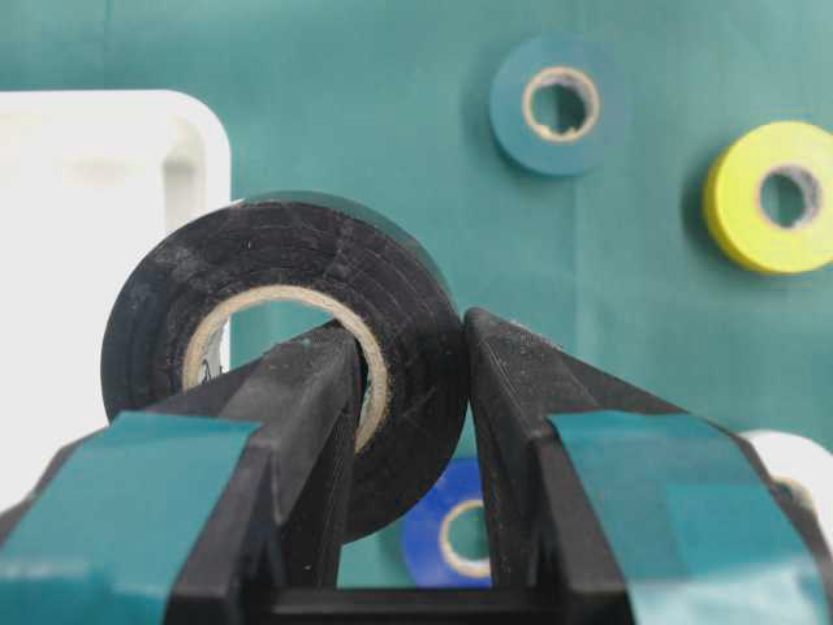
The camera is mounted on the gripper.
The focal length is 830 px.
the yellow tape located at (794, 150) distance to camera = 0.416 metres
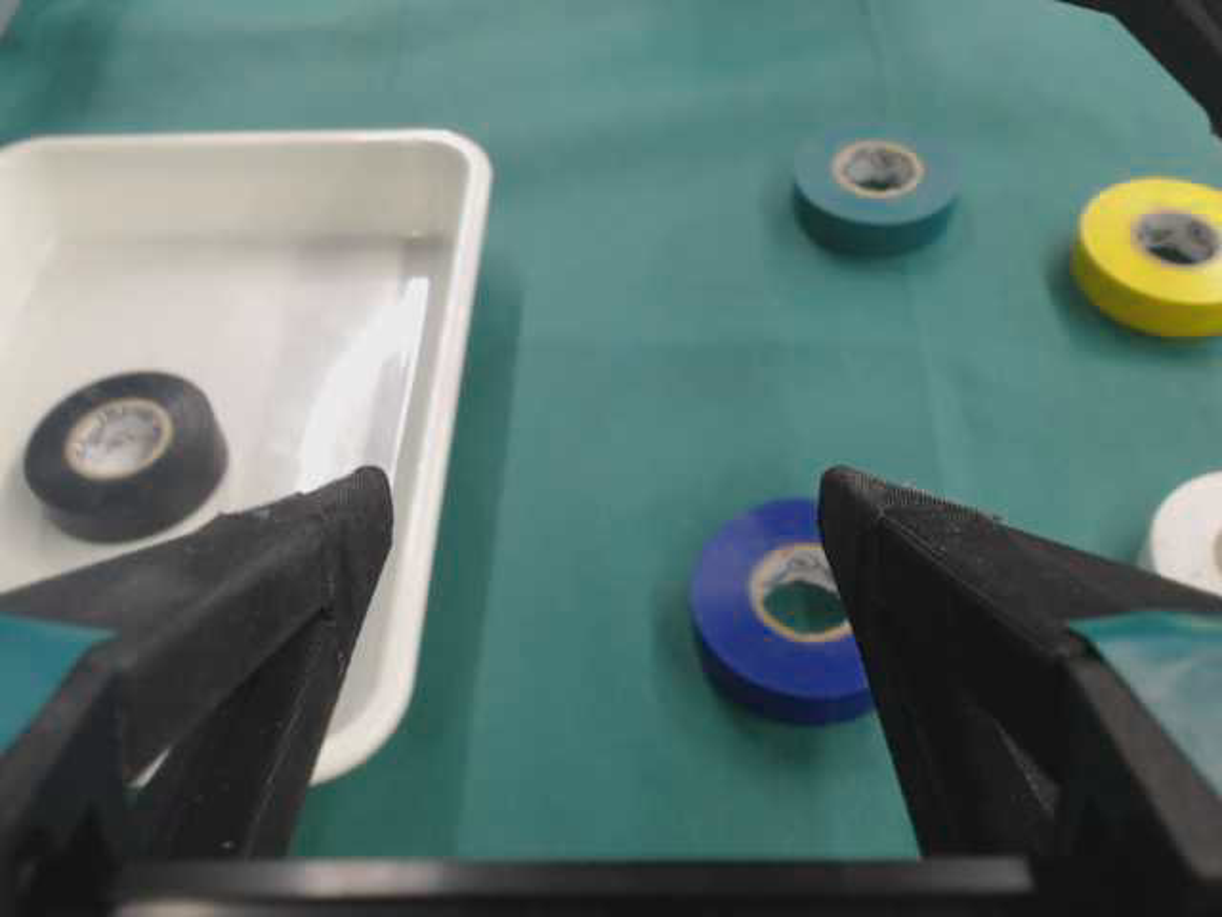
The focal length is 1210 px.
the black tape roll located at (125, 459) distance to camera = 0.438 metres
